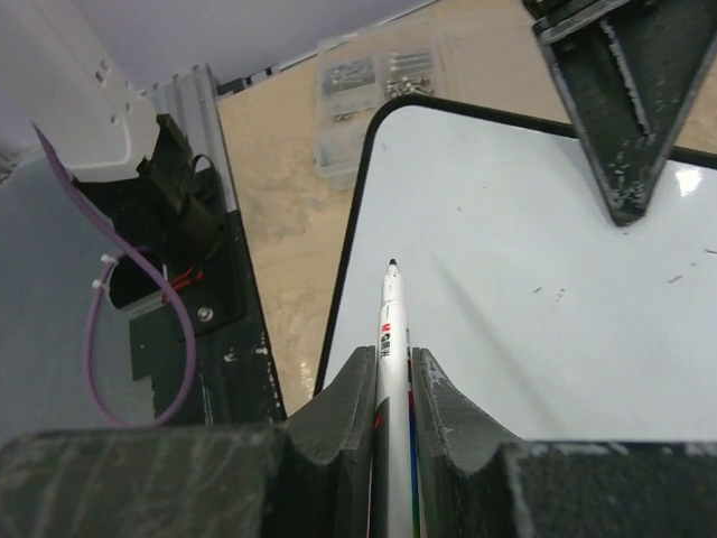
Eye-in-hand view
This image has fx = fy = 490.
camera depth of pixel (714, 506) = 0.029 metres
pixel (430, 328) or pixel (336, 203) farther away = pixel (336, 203)
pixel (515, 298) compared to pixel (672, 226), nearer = pixel (672, 226)
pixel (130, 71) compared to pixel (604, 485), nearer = pixel (604, 485)
